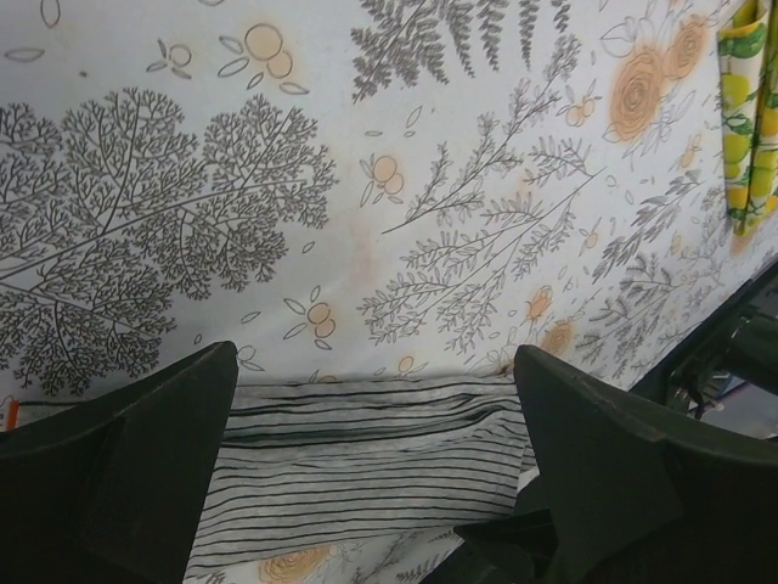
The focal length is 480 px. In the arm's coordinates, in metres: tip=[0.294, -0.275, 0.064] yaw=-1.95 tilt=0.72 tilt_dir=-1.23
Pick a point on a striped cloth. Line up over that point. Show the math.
Striped cloth: pixel (328, 462)
Where the gripper would land: (310, 301)
Gap right in the picture ≈ 0.002 m
Gap up in the picture ≈ -0.077 m
Picture right, in the arm's axes = (cos(yaw), sin(yaw)) = (cos(-1.95), sin(-1.95)) = (-0.370, -0.929)
Picture up, in the arm's axes = (-sin(yaw), cos(yaw)) = (0.929, -0.370)
Move = gap right × picture right + gap up × picture up = 0.002 × (-0.370, -0.929) + (-0.077) × (0.929, -0.370) = (-0.072, 0.027) m
Goal = tip + move = (0.294, -0.275) + (-0.072, 0.027) = (0.222, -0.248) m
Distance to move = √((-0.072)² + 0.027²) = 0.077 m
Lined up before the move (within 0.02 m)? 0.077 ≥ 0.02, so no
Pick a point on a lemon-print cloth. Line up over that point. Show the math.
Lemon-print cloth: pixel (744, 39)
Where the gripper would land: (310, 301)
Gap right in the picture ≈ 0.250 m
Gap up in the picture ≈ 0.100 m
Picture right, in the arm's axes = (cos(yaw), sin(yaw)) = (cos(-1.95), sin(-1.95)) = (-0.370, -0.929)
Picture up, in the arm's axes = (-sin(yaw), cos(yaw)) = (0.929, -0.370)
Move = gap right × picture right + gap up × picture up = 0.250 × (-0.370, -0.929) + 0.100 × (0.929, -0.370) = (0.000, -0.269) m
Goal = tip + move = (0.294, -0.275) + (0.000, -0.269) = (0.294, -0.544) m
Distance to move = √(0.000² + (-0.269)²) = 0.269 m
Lined up before the move (within 0.02 m)? 0.269 ≥ 0.02, so no
